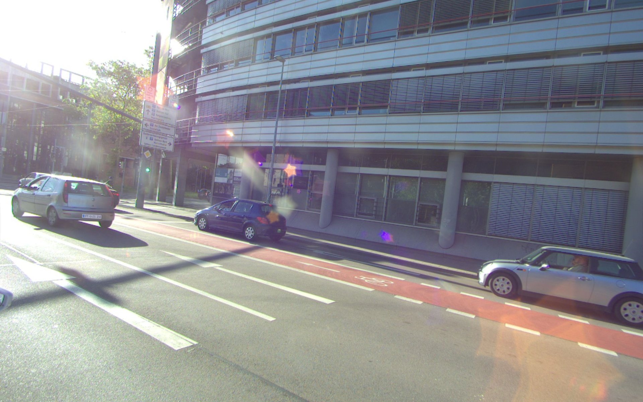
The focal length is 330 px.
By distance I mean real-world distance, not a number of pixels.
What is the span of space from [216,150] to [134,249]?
52.0 ft

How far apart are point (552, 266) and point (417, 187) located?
25.6ft

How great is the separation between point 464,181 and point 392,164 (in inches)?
131

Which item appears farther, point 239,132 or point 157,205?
point 157,205

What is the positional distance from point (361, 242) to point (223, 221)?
6377 millimetres

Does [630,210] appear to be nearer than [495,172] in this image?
Yes

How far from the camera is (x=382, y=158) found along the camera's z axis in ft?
53.2

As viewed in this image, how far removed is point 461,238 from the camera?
13.9 meters

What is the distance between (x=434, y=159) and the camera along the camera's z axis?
1496 centimetres

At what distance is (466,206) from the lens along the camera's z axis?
46.7ft

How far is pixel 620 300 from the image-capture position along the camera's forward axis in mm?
7121

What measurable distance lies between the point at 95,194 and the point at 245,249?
5251mm

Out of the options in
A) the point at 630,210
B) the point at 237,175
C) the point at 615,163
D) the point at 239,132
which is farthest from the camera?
the point at 237,175

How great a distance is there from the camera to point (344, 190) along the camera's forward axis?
689 inches

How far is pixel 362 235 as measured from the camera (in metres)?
15.7

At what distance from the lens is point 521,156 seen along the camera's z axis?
1318 centimetres

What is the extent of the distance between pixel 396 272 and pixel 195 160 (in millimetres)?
23843

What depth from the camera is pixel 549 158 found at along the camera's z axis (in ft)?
42.3

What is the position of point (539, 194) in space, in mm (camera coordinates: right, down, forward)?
(8421, -585, 12862)

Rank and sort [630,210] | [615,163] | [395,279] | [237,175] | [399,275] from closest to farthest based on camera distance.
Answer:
[395,279] < [399,275] < [630,210] < [615,163] < [237,175]

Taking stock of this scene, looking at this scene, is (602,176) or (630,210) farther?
(602,176)

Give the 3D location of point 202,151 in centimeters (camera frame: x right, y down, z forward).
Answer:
(-946, -441, 2601)

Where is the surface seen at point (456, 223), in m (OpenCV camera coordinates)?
(5.63, 0.56, 13.95)
